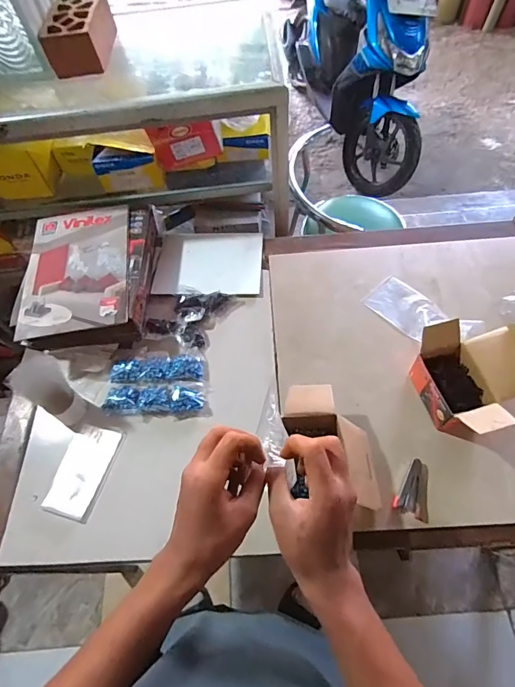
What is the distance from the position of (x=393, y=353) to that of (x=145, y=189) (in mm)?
738

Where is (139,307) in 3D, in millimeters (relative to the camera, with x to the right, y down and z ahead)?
(-242, -75, 832)

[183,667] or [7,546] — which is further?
[7,546]

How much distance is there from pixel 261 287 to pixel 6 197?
0.705 meters

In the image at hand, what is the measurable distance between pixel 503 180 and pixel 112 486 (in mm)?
2677

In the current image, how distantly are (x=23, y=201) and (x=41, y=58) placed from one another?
0.364 meters

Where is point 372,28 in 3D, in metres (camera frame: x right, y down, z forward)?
(0.560, -1.528, 1.914)

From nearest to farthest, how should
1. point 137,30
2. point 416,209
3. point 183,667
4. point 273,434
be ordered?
1. point 183,667
2. point 273,434
3. point 137,30
4. point 416,209

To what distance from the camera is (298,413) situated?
2.177 ft

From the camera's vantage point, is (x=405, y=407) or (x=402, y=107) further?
(x=402, y=107)

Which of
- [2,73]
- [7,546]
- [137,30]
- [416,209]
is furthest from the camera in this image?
[416,209]

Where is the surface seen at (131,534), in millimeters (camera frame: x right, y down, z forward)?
(-222, 337, 730)

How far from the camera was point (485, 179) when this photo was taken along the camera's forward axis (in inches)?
93.89

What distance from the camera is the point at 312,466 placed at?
372 mm

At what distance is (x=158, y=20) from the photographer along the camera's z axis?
5.716 ft

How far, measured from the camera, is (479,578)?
49.38 inches

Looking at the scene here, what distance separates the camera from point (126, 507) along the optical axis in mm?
733

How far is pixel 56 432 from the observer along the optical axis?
76.5 cm

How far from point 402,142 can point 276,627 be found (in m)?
2.386

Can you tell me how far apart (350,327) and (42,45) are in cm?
84.9

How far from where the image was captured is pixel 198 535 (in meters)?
0.370

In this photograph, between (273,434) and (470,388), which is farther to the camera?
(470,388)

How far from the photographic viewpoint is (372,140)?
7.463 feet
